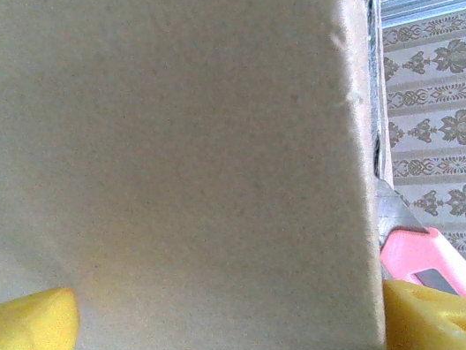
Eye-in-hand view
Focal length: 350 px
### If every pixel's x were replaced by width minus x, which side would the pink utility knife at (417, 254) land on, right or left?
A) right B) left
B) left

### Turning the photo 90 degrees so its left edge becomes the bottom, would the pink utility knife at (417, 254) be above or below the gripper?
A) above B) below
A) above

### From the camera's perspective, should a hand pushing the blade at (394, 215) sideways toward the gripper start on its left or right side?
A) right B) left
A) right

